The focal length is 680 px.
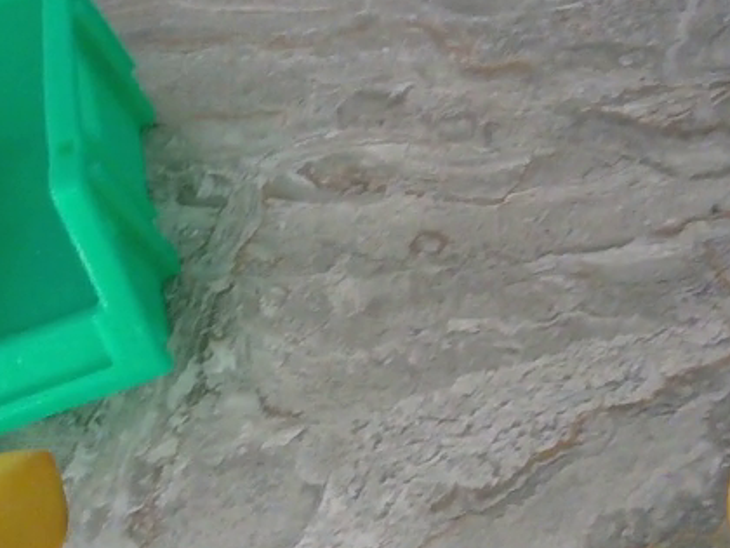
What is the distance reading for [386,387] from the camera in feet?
0.759

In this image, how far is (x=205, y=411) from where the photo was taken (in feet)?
0.799

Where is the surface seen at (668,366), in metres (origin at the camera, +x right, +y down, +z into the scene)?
(0.095, 0.029, 0.212)

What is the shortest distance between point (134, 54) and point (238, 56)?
0.207ft

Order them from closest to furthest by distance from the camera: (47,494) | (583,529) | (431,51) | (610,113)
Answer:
(47,494) < (583,529) < (610,113) < (431,51)

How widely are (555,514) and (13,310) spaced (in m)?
0.223

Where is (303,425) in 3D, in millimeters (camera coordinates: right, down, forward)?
(-20, 50, 232)

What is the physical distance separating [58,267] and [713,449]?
25.4 cm

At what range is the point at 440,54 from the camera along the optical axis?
0.301 metres

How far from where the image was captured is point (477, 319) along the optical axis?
0.771 ft

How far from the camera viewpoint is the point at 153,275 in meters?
0.255

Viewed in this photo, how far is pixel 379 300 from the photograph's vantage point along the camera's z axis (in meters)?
0.248

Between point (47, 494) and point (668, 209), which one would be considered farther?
point (668, 209)

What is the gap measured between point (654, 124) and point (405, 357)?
5.23 inches

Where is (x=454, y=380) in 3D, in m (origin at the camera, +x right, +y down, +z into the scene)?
(0.030, 0.035, 0.227)

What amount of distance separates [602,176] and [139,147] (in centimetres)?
20.3

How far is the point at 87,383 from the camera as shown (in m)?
0.221

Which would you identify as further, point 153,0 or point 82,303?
point 153,0

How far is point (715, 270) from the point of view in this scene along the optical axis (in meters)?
0.222

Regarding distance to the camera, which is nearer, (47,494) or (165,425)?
(47,494)

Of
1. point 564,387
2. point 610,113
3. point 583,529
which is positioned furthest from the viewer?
point 610,113

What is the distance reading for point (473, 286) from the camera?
241mm

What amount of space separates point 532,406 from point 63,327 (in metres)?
0.148
